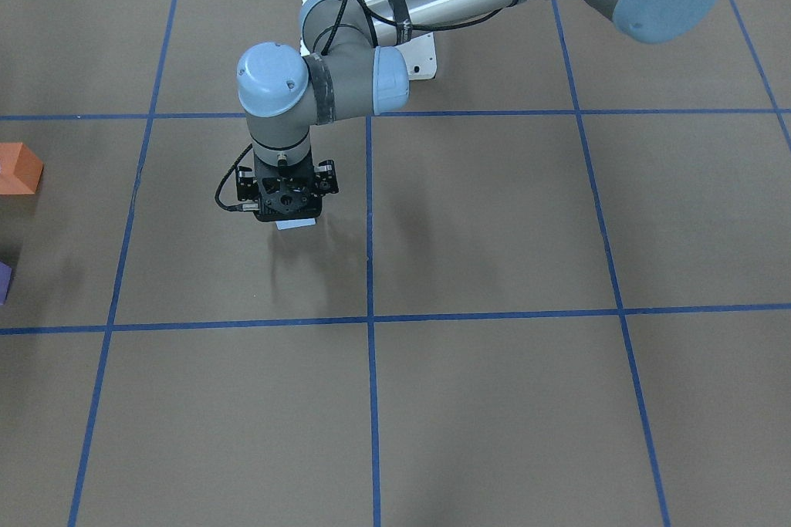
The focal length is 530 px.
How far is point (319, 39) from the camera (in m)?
0.663
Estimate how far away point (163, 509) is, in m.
0.714
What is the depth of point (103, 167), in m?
0.923
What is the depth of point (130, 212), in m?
0.890
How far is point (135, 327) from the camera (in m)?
0.812
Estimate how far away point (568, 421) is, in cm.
78.3
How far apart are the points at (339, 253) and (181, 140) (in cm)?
36.6
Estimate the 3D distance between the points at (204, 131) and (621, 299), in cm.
78.2
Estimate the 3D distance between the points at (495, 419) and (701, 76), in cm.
81.4
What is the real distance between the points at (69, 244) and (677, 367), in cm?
98.5
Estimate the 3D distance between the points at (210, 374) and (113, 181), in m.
0.393
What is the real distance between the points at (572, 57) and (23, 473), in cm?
115.8
